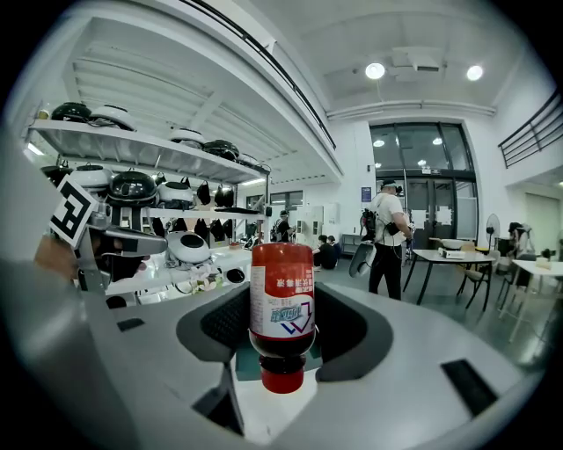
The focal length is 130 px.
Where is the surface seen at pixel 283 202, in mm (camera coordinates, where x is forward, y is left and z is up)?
(5660, 10, 793)

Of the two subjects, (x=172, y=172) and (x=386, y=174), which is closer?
(x=172, y=172)

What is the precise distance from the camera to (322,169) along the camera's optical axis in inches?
120.64

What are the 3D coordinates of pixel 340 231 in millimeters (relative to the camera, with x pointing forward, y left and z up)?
(3934, -1763, -328)

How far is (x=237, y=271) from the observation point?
127.8cm

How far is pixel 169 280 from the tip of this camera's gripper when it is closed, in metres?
0.942

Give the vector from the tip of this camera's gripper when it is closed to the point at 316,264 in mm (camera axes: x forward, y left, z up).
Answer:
(2925, -773, -972)

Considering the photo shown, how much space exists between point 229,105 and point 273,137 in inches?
40.79

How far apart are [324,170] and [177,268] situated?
3.343 meters

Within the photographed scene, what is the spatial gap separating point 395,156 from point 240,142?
448.2 centimetres

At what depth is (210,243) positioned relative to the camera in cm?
190.7

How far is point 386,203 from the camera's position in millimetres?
1206

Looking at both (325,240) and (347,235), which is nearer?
(325,240)

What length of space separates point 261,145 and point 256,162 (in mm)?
1668

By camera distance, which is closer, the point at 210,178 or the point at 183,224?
the point at 183,224

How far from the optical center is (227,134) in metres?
2.124

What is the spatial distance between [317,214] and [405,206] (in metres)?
2.685

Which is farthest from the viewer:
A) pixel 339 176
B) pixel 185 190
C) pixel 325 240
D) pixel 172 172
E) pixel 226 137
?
pixel 339 176

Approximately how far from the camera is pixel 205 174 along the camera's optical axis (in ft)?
4.194

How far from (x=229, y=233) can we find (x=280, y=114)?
1619mm

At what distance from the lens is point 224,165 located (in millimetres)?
956

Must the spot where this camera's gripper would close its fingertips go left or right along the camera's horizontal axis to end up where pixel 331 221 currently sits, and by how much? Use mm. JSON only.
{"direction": "right", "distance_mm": 1449}

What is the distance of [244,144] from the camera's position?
8.310 feet

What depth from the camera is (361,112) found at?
327.6 centimetres

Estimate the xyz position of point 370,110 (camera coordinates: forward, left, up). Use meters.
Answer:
(3.055, -2.769, 3.541)

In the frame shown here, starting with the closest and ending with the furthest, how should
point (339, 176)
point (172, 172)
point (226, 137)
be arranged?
point (172, 172) < point (226, 137) < point (339, 176)

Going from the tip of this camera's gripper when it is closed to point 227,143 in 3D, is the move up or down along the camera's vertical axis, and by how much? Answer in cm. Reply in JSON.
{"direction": "up", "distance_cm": 74.4}
